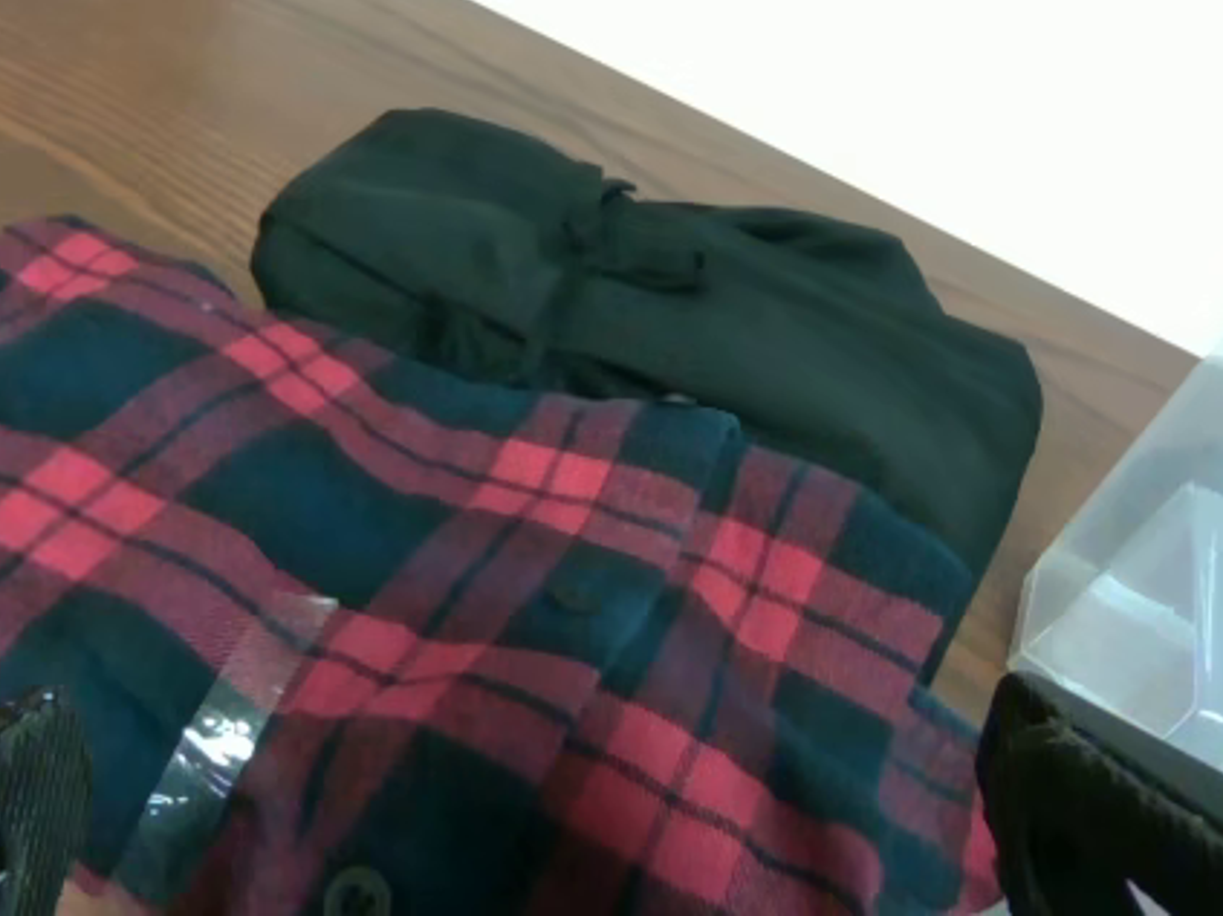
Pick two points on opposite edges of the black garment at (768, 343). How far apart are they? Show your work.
Actual size ≈ 28.4 cm
Opposite edges: (310, 169), (1032, 443)
Apparent size = √((1032 − 310)² + (443 − 169)²) = 772 px
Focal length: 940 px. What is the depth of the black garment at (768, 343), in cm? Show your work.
Distance from the camera = focal length × actual size ÷ apparent size = 940 × 28.4 ÷ 772 = 34.6 cm
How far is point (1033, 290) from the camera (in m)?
0.549
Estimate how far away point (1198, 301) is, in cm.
53.4
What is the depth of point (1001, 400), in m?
0.356
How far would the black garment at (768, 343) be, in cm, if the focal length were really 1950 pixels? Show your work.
Distance from the camera = focal length × actual size ÷ apparent size = 1950 × 28.4 ÷ 772 = 71.7 cm
